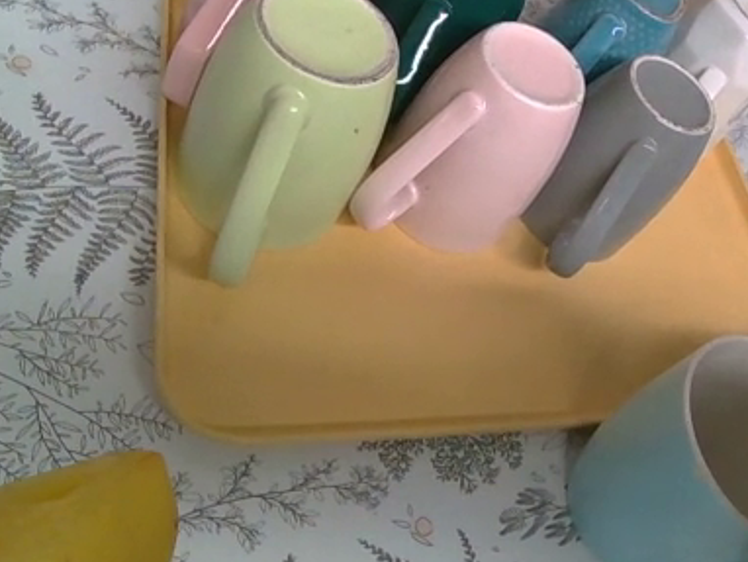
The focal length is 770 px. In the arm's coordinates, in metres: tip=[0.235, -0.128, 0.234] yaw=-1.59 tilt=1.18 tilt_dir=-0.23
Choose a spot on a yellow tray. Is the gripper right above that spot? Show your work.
Yellow tray: at (441, 359)
Going straight down, the gripper lands: below the picture
Gap right in the picture ≈ 0.082 m
Gap up in the picture ≈ 0.136 m
Picture right, in the arm's axes = (cos(yaw), sin(yaw)) = (cos(-1.59), sin(-1.59)) = (-0.019, -1.000)
Picture up, in the arm's axes = (-sin(yaw), cos(yaw)) = (1.000, -0.019)
Move = gap right × picture right + gap up × picture up = 0.082 × (-0.019, -1.000) + 0.136 × (1.000, -0.019) = (0.134, -0.085) m
Target = tip + move = (0.235, -0.128) + (0.134, -0.085) = (0.369, -0.213) m
Distance to move = √(0.134² + (-0.085)²) = 0.159 m
Lined up (within 0.02 m)? 0.159 ≥ 0.02, so no
